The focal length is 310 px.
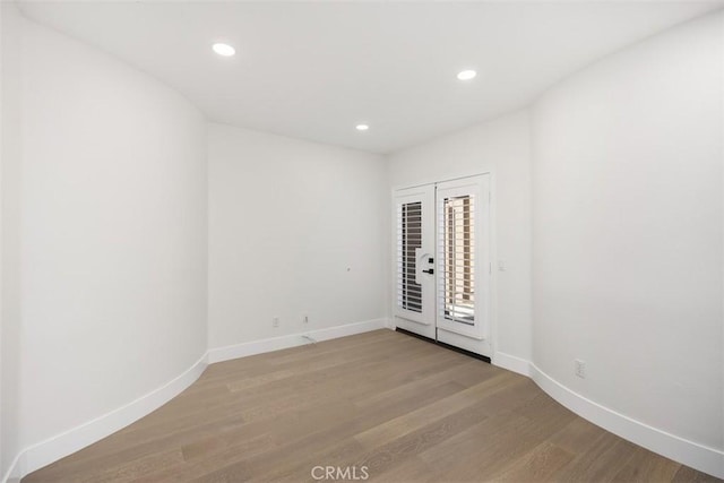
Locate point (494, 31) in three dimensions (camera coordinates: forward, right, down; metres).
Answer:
(1.97, 0.84, -1.32)

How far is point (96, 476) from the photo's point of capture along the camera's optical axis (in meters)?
1.79

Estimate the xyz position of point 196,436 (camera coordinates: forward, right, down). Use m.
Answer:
(2.18, -1.15, 1.35)

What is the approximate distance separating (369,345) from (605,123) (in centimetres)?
332

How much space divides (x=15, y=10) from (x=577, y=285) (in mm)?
4103

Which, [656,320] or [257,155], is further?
[257,155]

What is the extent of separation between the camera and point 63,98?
199cm

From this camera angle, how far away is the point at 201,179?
3299 mm

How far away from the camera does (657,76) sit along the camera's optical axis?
80.4 inches

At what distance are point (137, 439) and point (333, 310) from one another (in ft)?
8.40

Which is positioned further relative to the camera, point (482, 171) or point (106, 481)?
point (482, 171)

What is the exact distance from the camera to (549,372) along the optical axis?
2.82m

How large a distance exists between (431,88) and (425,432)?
2739mm

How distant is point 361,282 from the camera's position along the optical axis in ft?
15.5

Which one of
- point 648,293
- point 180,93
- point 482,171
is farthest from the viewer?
point 482,171

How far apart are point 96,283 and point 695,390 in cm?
388

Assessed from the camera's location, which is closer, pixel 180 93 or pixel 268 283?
pixel 180 93

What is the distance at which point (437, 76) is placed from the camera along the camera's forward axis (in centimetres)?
252

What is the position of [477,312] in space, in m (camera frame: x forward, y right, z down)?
(3.62, 1.34, 0.82)

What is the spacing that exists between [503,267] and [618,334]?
127 cm

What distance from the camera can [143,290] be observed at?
2471 millimetres

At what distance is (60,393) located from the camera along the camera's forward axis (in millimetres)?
1964

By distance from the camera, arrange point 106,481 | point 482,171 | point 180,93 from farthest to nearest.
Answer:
point 482,171 → point 180,93 → point 106,481
